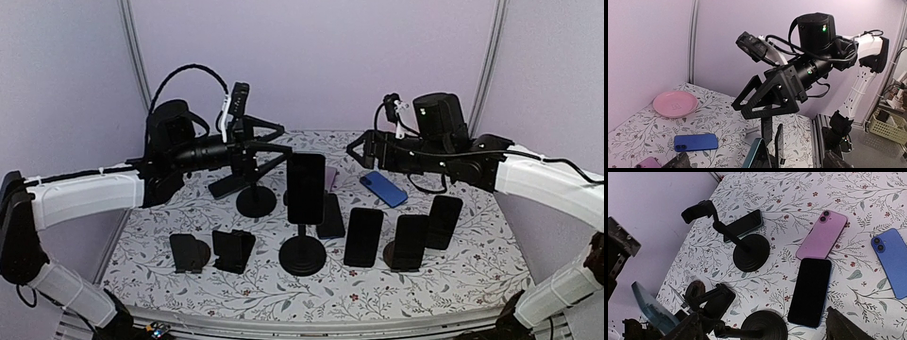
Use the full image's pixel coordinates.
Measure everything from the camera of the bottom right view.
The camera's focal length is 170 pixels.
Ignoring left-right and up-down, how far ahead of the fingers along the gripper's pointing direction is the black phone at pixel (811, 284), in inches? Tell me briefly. Approximately 7.6 in.
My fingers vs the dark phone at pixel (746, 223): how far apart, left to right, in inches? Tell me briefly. It comes to 1.9 in left.
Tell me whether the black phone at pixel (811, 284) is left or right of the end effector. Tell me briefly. The black phone at pixel (811, 284)? right.
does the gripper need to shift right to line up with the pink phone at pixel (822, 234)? Yes
